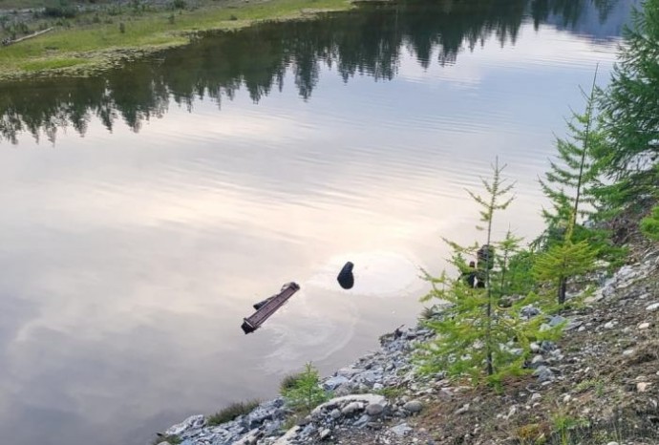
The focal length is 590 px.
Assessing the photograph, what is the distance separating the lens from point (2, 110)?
1697 inches

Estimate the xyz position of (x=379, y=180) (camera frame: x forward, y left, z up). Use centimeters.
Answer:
(3031, -257, 213)

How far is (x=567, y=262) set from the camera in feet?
38.0

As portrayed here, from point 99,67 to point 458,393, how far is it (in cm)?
5184

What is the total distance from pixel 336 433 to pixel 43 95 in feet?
146

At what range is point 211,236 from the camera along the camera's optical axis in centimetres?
2489

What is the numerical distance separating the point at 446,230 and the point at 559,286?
12.5m

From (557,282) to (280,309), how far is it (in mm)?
10172

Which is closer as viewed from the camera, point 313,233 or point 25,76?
point 313,233

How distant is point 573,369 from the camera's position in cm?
942

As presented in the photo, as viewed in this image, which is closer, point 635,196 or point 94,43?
point 635,196

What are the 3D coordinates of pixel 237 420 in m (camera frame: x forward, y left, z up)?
(14.80, 2.30, -4.95)

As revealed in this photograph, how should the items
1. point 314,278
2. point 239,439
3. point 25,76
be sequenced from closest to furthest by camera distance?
point 239,439 → point 314,278 → point 25,76

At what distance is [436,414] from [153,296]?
13.4m

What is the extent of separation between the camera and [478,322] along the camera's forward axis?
1027 centimetres

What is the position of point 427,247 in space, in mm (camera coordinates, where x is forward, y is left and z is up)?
(23750, -3928, -1016)

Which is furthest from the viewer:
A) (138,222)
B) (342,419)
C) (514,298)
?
(138,222)

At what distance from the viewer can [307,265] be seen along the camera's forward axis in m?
22.7

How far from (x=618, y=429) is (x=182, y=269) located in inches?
695

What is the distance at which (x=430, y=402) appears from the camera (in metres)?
10.8

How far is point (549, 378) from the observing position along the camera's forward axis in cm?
942

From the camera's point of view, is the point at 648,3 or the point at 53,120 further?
the point at 53,120

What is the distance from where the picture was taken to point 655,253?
1351 cm
